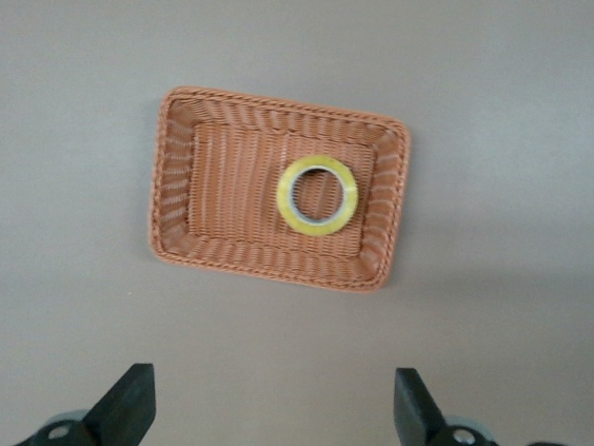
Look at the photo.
**Guess how far the surface at (x=369, y=276) is from the lens. In cm, please. No need to be exact. Just the number.**
58

**depth from camera for the tape at (x=318, y=225)
In cm, please. No need to be exact. Just the number.**
58

**Estimate the distance from the camera to the surface at (x=450, y=40). In cm, please. No need to be exact. Just the number.**
59

**How far away does the basket at (x=172, y=190) sit from the point where this was shot in cm? No need to be exact. Just the number.**
60

**What's the camera's distance to the surface at (x=543, y=415) in cm? No need to be exact. Just the number.**
65

